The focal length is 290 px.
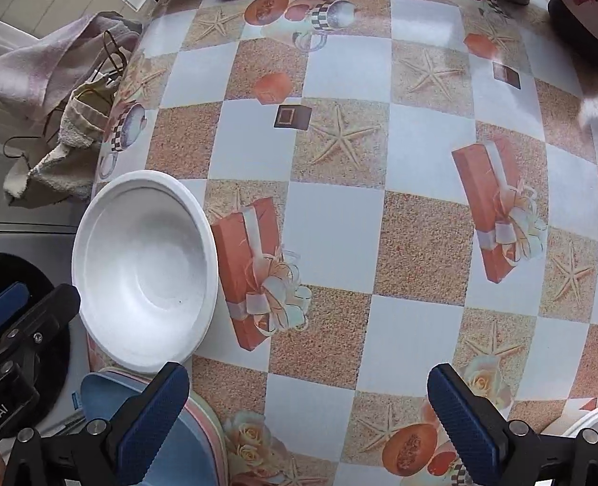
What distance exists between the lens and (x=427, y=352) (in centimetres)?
15.8

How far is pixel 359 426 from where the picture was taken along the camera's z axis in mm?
163

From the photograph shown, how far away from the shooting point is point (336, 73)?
18.0cm

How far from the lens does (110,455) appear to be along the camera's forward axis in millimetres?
48

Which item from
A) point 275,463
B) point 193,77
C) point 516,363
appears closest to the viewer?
point 516,363

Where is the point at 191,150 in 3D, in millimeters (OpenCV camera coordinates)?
(-80, -71, 201)

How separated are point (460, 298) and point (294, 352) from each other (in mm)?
110

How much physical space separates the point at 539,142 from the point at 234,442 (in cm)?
31.9

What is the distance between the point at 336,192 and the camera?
17.6 centimetres

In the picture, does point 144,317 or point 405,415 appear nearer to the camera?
point 405,415

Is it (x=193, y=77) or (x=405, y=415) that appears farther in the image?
(x=193, y=77)

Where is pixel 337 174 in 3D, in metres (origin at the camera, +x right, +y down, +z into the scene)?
(0.023, -0.043, 0.176)

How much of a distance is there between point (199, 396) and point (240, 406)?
0.031 m

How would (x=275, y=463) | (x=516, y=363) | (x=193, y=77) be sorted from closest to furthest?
(x=516, y=363) → (x=275, y=463) → (x=193, y=77)

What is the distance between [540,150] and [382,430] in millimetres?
226

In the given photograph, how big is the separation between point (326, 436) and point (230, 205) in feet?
0.564

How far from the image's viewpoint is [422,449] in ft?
0.500

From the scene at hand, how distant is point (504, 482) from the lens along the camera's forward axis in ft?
0.117

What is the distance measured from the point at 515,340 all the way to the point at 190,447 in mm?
255

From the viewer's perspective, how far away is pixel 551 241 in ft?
0.468

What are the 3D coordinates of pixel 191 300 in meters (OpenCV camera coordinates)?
(-0.076, 0.039, 0.194)

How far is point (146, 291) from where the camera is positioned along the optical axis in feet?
0.659
